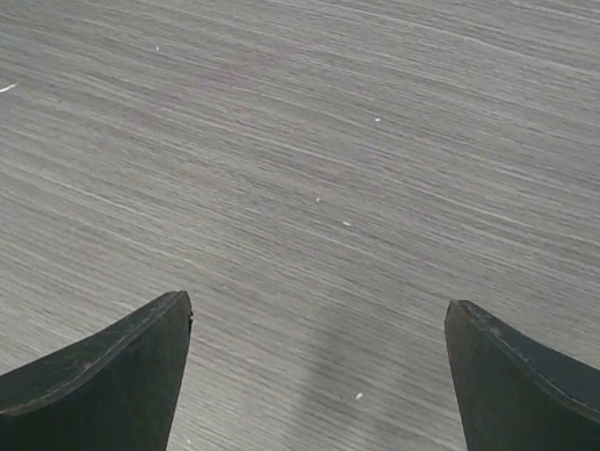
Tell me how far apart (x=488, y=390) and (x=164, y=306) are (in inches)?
3.09

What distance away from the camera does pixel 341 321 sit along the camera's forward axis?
0.899ft

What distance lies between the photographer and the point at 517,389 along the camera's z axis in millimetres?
93

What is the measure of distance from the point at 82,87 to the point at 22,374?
303 millimetres

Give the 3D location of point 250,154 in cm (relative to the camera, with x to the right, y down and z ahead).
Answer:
(-2.9, -4.1, 31.5)

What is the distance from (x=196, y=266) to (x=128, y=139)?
97 millimetres

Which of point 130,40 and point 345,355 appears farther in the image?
point 130,40

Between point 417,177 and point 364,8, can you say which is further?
point 364,8

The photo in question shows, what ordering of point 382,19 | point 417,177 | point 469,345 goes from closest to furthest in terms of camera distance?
point 469,345 → point 417,177 → point 382,19

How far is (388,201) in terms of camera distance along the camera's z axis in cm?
28.9

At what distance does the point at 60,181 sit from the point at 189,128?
0.287 ft

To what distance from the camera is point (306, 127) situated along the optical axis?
1.026ft

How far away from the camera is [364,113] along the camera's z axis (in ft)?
1.01

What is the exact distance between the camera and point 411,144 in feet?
0.97

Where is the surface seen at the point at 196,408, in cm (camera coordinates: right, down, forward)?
(-5.4, 9.5, 27.6)

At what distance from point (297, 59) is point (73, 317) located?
0.20 m

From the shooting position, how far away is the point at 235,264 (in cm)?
29.6

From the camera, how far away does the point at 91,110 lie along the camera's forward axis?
34.7 cm

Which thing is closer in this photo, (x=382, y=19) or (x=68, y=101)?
(x=382, y=19)

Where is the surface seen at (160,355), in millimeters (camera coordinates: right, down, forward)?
(-33, 31, 126)

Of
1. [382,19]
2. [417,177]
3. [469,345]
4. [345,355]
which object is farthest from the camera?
[382,19]

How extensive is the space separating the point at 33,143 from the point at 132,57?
8.4 cm

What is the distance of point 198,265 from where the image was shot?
0.30 meters
